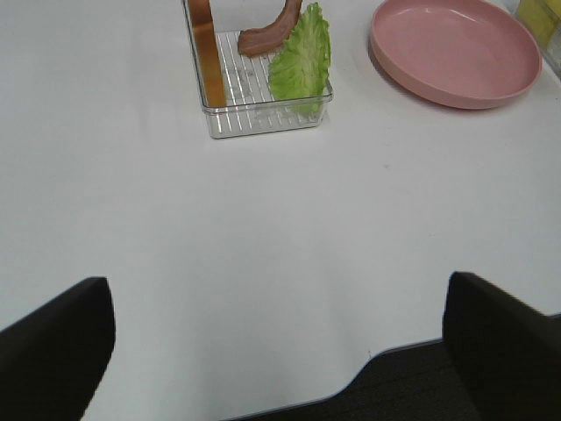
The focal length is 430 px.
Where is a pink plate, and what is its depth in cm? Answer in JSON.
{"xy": [460, 53], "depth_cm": 55.9}
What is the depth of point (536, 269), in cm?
39.6
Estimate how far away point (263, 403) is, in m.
0.316
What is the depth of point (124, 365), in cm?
32.2
